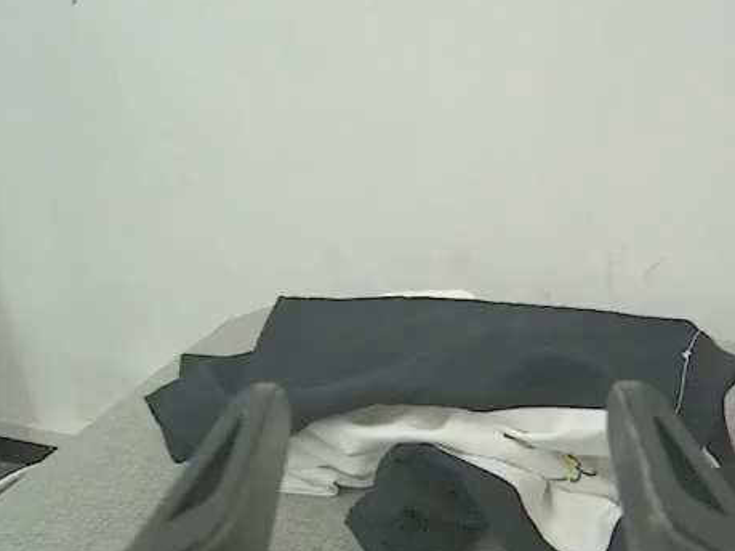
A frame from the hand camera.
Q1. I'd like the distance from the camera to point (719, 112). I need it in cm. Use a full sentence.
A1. In camera coordinates, point (719, 112) has a depth of 56.6 cm.

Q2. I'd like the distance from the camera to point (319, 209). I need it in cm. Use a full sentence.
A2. In camera coordinates, point (319, 209) has a depth of 73.6 cm.

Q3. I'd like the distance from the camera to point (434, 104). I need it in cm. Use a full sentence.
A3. In camera coordinates, point (434, 104) has a depth of 65.0 cm.

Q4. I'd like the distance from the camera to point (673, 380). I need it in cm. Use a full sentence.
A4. In camera coordinates, point (673, 380) has a depth of 30.2 cm.

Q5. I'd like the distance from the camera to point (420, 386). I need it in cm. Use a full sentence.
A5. In camera coordinates, point (420, 386) has a depth of 32.4 cm.

